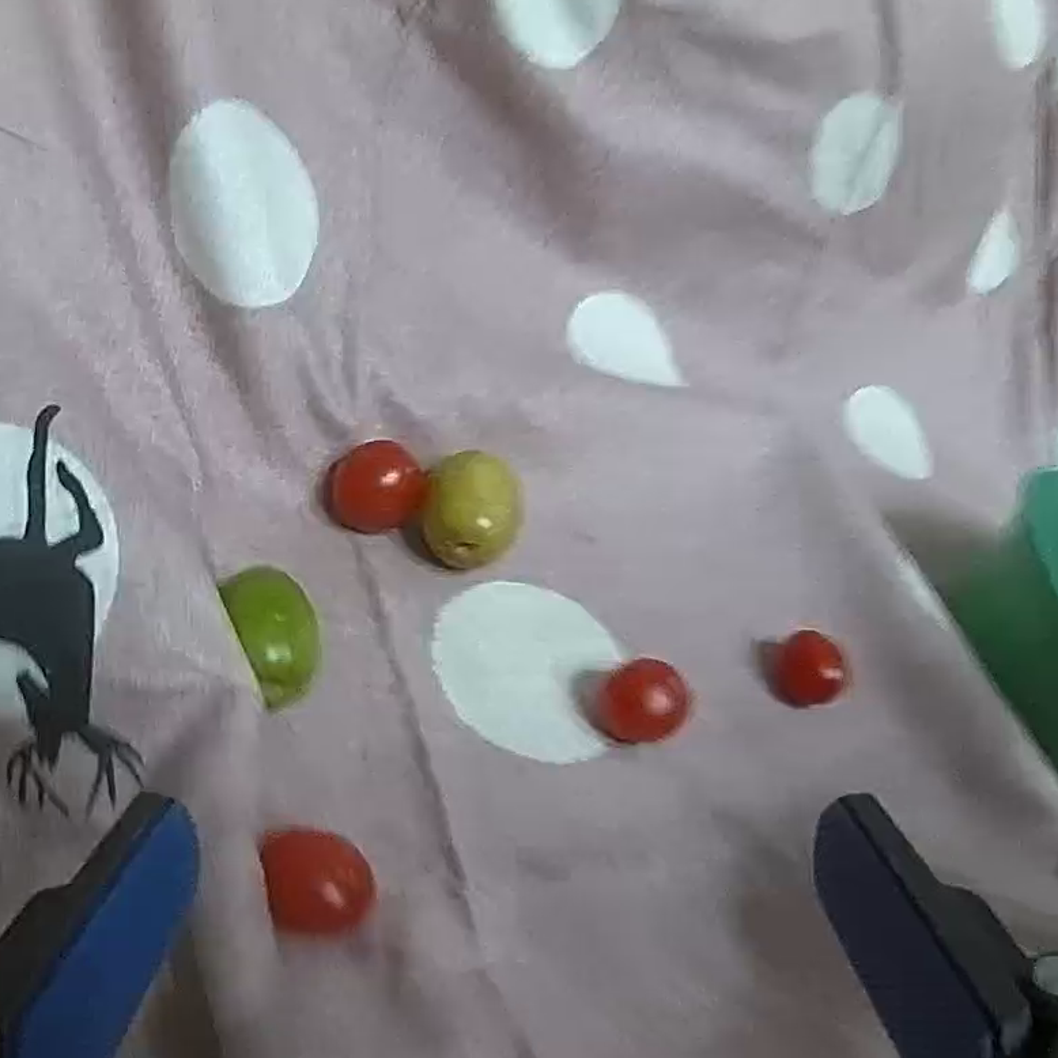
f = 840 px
Question: If the arm picks up the green fruit located at column 269, row 611 and sets it down on the yellow-green fruit located at column 473, row 506, is its sideways motion in the image leftward?
Answer: no

Question: Suppose the green fruit located at column 269, row 611 is rotated so it points at the yellow-green fruit located at column 473, row 506. Does it then point right or left in the camera's view?
Answer: right

Question: For a person standing where the camera is and facing the same way, which hand, left or right, is nearer to the red tomato located at column 322, row 887?
Answer: left

Question: To find the red tomato located at column 322, row 887 in a copy of this photo rotated 180 degrees, should you look on the left or right?
Answer: right

